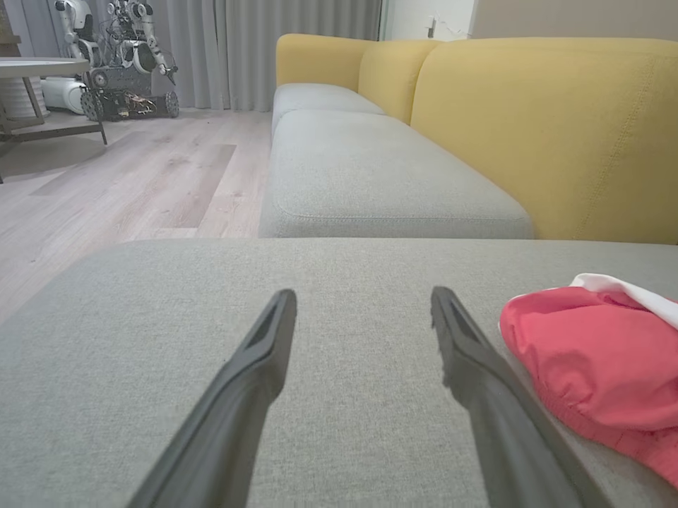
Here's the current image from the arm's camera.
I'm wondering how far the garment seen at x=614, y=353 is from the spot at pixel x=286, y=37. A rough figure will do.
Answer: 3.05 m
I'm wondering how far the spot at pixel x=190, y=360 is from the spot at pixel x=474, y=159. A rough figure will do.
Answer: 0.99 m
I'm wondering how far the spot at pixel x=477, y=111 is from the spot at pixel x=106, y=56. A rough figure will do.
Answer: 3.23 m
